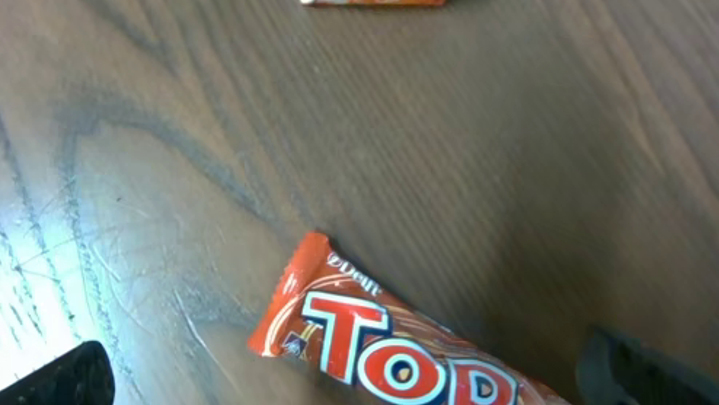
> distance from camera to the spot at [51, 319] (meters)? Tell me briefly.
In this image, the depth of the spot at [51, 319] is roughly 0.178 m.
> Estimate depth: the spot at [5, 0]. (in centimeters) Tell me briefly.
The distance between the lens and the spot at [5, 0] is 19.6 cm.
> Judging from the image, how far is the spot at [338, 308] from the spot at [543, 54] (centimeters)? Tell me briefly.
A string stretched from the spot at [338, 308] to the spot at [543, 54] would measure 16.7 cm.
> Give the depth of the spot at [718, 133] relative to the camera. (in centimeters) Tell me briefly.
The camera is separated from the spot at [718, 133] by 25.9 cm.
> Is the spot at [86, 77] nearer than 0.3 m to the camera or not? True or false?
True
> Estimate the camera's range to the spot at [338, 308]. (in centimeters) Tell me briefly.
Relative to the camera, the spot at [338, 308] sits at a depth of 18.2 cm.
